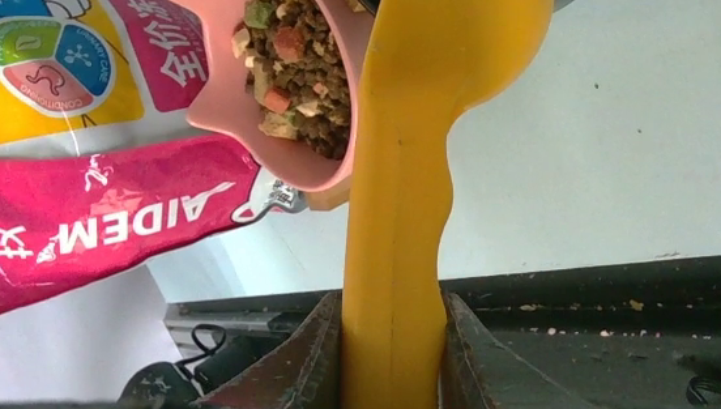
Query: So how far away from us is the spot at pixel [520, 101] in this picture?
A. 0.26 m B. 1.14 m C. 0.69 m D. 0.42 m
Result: A.
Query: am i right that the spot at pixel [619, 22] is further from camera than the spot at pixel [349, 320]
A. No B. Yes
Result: B.
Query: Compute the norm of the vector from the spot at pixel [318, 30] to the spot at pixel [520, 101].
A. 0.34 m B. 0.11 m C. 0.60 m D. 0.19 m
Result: B.
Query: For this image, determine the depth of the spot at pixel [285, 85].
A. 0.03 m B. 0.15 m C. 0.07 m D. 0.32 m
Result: D.
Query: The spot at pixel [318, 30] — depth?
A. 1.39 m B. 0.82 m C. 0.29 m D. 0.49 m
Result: C.
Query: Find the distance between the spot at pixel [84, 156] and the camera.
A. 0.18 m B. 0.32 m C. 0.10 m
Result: B.
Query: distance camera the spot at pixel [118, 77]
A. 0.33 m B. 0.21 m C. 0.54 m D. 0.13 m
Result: A.
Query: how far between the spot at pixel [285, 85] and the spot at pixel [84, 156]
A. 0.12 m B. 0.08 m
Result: A.
